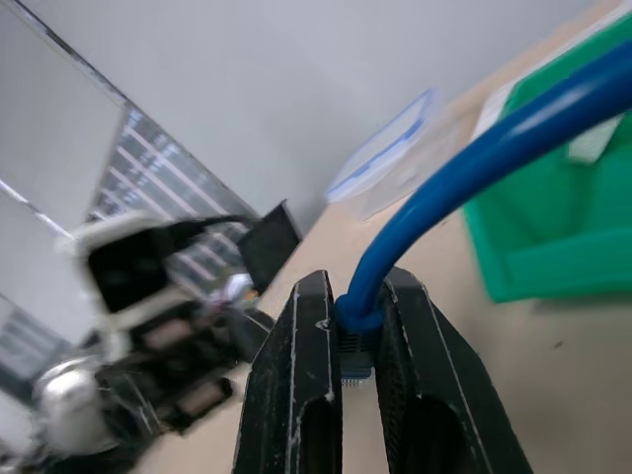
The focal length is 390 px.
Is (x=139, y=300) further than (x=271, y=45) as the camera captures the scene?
No

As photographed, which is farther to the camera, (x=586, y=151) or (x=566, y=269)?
(x=586, y=151)

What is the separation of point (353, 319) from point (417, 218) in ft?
0.084

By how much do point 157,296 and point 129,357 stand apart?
3.8 cm

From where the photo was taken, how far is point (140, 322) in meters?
0.205

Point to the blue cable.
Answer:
[465, 178]

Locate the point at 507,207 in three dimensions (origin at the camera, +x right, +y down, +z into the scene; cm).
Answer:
(11.5, -1.7, 22.6)

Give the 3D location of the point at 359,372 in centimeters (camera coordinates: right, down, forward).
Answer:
(1.1, 3.0, 8.5)

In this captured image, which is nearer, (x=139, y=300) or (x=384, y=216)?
(x=139, y=300)

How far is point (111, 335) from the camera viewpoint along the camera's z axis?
20.4cm

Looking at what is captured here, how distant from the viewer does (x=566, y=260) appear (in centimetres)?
17.0

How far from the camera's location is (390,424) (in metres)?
0.067

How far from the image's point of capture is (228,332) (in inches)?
7.79

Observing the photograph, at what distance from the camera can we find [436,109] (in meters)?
0.470

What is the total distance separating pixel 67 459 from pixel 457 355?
1.019 ft

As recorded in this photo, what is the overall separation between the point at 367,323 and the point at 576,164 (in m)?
0.247

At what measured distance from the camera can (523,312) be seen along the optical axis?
21.4 cm

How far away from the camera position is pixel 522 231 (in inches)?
8.84
